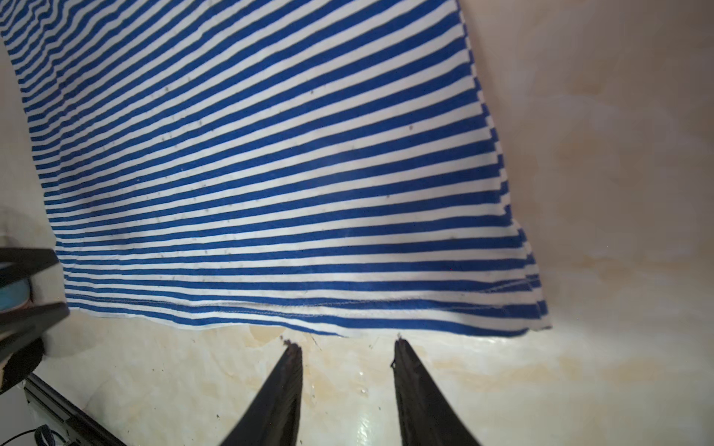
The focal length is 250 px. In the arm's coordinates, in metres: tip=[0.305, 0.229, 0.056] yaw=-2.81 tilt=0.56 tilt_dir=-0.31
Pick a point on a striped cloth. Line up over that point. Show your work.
Striped cloth: pixel (266, 151)
Spot straight below the gripper: (381, 302)
Offset right in the image ≈ -0.071 m
Offset up in the image ≈ 0.076 m
Image right, in the arm's axes = (cos(yaw), sin(yaw)) = (cos(-2.81), sin(-2.81)) = (-0.946, -0.326)
Image up, in the arm's axes = (-sin(yaw), cos(yaw)) = (0.326, -0.946)
Move = offset right × image right + offset up × image up = -0.071 × (-0.946, -0.326) + 0.076 × (0.326, -0.946) = (0.092, -0.049) m
New position = tip + move = (0.305, 0.229) + (0.092, -0.049) = (0.397, 0.180) m
Length of the move = √(0.092² + (-0.049)²) = 0.104 m
Lined up to begin with (within 0.02 m)? 0.104 ≥ 0.02, so no
